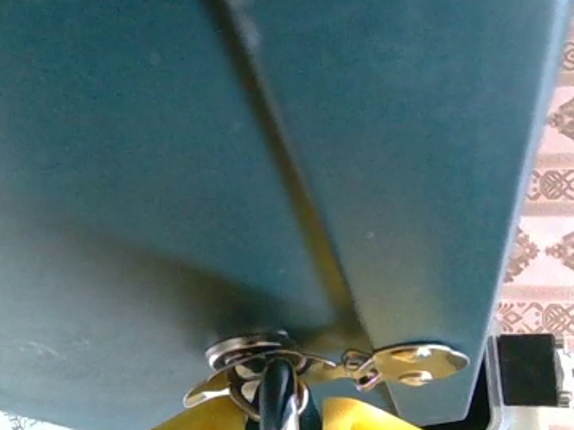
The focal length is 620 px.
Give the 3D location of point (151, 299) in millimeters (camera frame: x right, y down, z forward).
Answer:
(-15, 10, 70)

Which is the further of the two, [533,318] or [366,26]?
[533,318]

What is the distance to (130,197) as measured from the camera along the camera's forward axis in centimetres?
5.1

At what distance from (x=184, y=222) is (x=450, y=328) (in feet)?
0.13

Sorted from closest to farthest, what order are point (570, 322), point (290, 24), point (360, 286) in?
point (290, 24), point (360, 286), point (570, 322)

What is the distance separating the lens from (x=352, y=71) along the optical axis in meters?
0.04

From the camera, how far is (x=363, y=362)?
0.09 meters

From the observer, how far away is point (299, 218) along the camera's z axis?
54 millimetres

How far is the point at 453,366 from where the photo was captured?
0.306ft

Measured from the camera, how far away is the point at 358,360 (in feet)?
0.29

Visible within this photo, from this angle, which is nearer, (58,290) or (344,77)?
(344,77)

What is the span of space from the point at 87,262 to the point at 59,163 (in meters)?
0.02

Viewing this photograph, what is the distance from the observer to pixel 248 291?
0.223 ft

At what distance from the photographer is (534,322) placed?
0.66 meters

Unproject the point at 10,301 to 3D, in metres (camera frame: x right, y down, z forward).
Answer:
(-0.032, 0.010, 0.071)

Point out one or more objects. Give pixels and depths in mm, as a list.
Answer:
- padlock [279,402]: 75 mm
- metal hasp [387,366]: 92 mm
- dark box [77,61]: 39 mm

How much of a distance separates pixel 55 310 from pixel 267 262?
0.03 metres
